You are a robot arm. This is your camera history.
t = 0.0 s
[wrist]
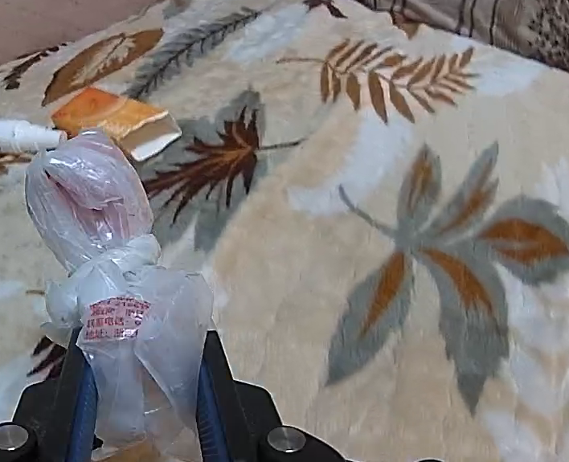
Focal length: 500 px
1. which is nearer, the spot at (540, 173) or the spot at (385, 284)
Should be the spot at (385, 284).
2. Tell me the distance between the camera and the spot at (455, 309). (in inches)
It's 8.4 in away.
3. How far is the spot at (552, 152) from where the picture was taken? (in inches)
The camera is 11.1 in from the spot at (552, 152).
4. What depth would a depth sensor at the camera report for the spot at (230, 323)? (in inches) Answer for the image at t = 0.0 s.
Depth: 8.7 in.
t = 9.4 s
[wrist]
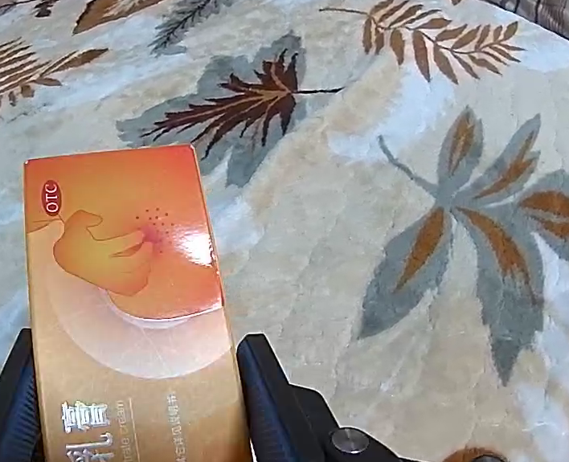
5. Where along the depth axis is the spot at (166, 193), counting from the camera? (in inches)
Close to 4.6 in.
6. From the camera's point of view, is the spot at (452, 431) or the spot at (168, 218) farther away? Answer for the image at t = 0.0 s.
I'd go with the spot at (168, 218).
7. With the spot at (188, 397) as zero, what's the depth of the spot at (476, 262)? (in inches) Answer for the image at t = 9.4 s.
Roughly 4.2 in farther from the camera.
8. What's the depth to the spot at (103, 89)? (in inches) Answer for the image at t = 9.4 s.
12.8 in.
